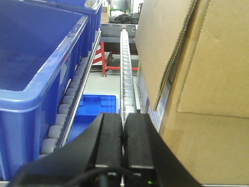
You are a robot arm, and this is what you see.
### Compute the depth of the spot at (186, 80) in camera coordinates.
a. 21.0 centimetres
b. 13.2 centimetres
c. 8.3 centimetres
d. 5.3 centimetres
a

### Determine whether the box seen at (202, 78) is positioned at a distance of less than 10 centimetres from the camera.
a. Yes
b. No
b

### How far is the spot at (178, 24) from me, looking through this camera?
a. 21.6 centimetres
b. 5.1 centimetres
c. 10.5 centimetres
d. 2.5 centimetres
a

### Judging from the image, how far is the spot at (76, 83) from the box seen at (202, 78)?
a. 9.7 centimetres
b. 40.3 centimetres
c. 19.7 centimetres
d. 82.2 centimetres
b

